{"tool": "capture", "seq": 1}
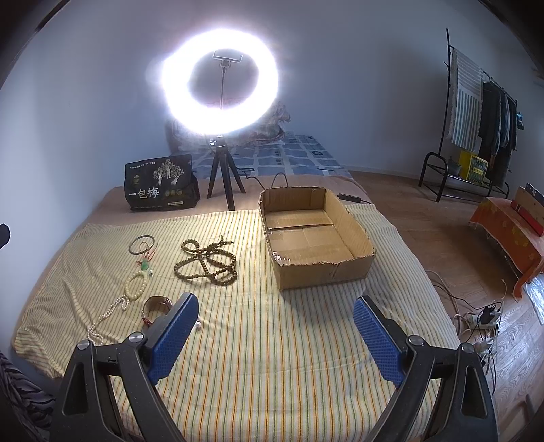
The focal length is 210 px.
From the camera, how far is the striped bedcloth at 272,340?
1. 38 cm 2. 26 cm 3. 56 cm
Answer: 2
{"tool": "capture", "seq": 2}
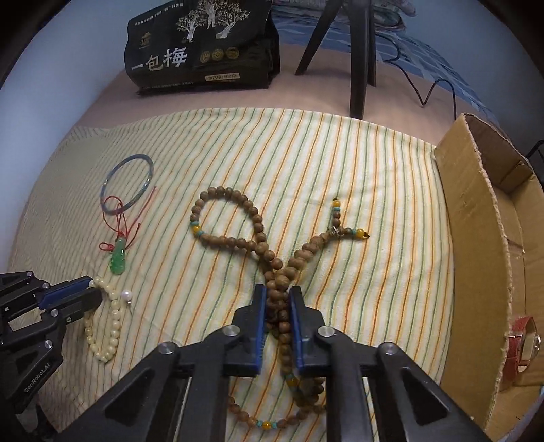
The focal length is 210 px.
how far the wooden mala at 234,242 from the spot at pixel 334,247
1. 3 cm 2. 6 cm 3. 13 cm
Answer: 2
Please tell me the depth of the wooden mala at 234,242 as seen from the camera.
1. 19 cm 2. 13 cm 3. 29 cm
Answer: 2
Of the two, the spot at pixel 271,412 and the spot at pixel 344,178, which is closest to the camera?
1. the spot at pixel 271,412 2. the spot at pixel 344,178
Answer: 1
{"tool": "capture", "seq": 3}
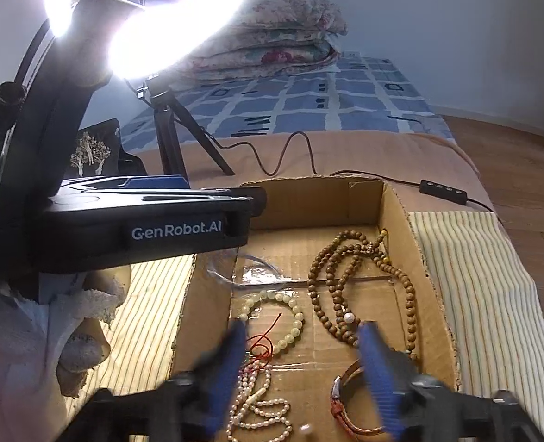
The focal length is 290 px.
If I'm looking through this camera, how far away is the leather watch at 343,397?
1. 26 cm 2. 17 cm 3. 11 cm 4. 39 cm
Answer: 2
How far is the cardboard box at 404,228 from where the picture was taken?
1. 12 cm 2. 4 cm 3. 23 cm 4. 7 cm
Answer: 3
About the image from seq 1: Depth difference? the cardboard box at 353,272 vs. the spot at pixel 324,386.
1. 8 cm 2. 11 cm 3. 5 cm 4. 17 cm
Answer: 2
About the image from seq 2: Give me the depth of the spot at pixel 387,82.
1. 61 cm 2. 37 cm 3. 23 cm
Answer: 3
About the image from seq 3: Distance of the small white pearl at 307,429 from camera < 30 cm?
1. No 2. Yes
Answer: 2
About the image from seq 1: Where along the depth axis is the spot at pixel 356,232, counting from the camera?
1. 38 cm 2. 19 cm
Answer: 1
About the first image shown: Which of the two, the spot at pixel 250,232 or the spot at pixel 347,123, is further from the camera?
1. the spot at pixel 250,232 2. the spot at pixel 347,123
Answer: 2
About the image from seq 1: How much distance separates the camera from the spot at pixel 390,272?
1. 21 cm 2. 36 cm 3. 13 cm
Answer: 2
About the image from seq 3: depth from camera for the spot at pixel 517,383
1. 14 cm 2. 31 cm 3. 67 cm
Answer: 1
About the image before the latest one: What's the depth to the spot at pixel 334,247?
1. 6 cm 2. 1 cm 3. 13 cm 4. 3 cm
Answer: 3
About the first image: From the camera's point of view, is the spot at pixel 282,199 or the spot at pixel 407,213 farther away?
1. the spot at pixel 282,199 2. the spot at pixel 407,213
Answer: 2
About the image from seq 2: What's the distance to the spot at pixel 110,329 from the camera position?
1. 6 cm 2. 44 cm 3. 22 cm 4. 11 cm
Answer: 4
